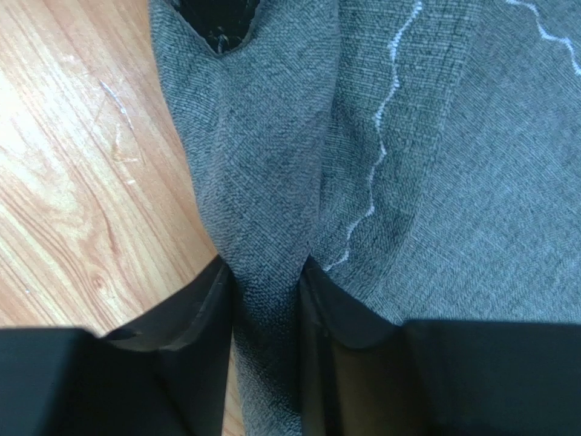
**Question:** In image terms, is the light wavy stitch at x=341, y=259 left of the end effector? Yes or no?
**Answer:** no

